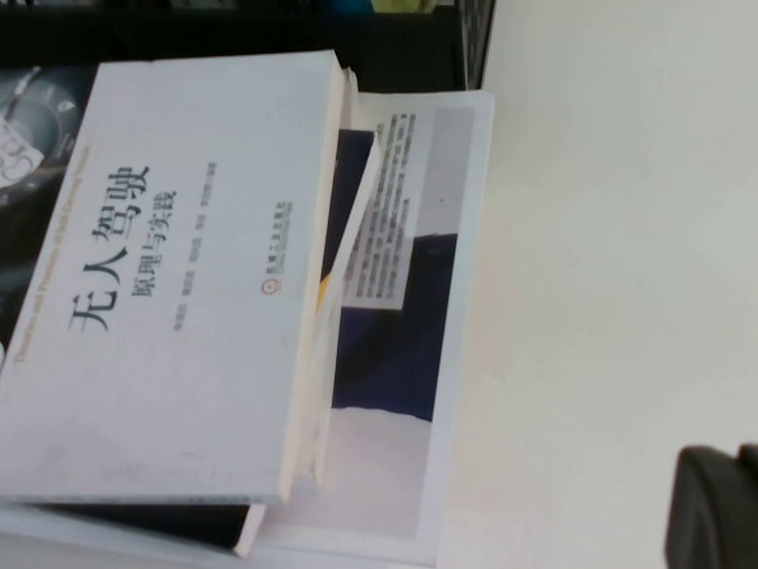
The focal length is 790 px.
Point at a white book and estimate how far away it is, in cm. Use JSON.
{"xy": [158, 356], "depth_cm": 27.7}
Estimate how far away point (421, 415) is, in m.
0.302
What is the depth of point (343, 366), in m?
0.317
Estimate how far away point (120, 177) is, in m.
0.321
